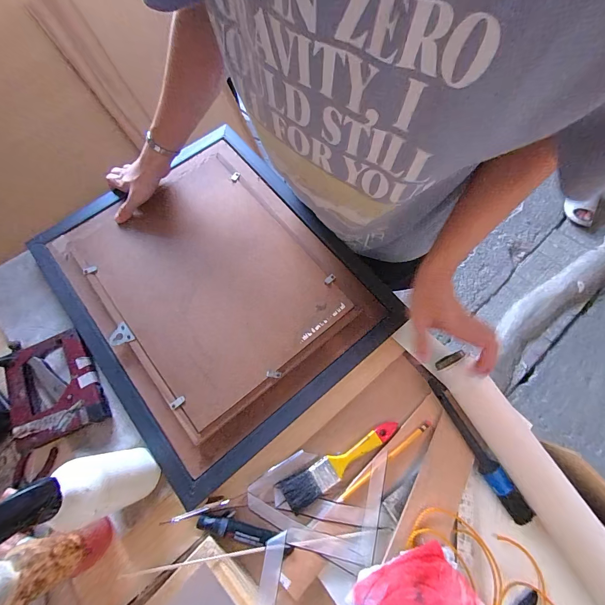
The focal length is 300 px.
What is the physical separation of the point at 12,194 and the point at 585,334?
2111 mm

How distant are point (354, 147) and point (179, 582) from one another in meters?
0.547

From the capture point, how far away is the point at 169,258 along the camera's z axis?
21.19 inches

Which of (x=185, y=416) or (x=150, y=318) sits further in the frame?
(x=150, y=318)

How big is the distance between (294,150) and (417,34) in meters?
0.182

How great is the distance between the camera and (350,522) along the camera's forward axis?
426mm

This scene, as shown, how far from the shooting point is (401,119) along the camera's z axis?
0.751 ft

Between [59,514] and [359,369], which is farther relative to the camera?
[359,369]

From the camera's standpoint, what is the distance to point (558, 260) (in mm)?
1411

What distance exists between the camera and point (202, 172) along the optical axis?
59.6 cm

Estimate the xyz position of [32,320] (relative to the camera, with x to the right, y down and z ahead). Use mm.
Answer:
(-472, 31, 532)

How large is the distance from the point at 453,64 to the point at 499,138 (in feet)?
0.209

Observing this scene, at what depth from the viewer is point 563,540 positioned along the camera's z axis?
16.12 inches

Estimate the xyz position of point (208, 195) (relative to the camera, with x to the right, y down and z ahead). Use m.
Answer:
(-0.179, -0.202, 0.574)

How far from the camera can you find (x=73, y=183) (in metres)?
0.914

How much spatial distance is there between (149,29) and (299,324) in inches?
50.54

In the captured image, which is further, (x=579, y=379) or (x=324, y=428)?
(x=579, y=379)

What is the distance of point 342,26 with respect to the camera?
19.4 cm

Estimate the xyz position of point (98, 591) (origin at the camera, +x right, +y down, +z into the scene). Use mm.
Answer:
(-271, 384, 403)

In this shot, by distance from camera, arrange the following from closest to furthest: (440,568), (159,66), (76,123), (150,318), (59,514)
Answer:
(59,514) < (440,568) < (150,318) < (76,123) < (159,66)

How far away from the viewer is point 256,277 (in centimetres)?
51.8

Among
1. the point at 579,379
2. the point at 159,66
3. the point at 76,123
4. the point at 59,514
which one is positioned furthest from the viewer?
the point at 579,379

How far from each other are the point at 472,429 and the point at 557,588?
214mm
